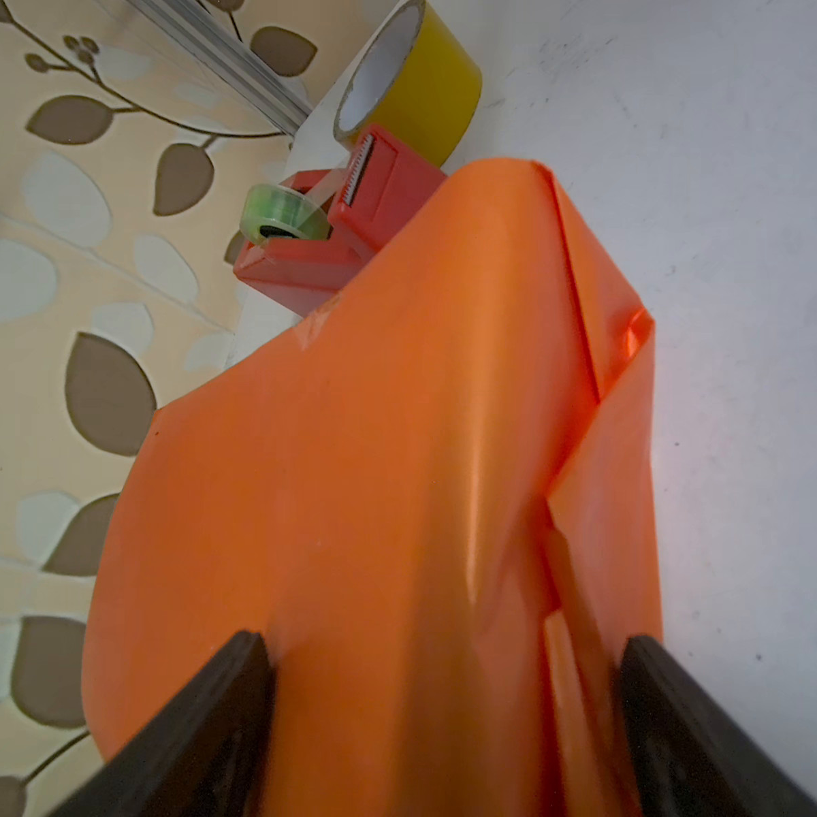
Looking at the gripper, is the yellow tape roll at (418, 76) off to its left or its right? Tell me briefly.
For the yellow tape roll at (418, 76), it's left.
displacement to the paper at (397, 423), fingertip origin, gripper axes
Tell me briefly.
Should be 0.9cm to the left, 4.5cm up and 1.8cm forward.
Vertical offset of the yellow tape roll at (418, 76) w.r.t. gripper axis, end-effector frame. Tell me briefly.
Target offset 12.8cm up.
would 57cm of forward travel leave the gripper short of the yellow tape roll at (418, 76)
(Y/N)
N
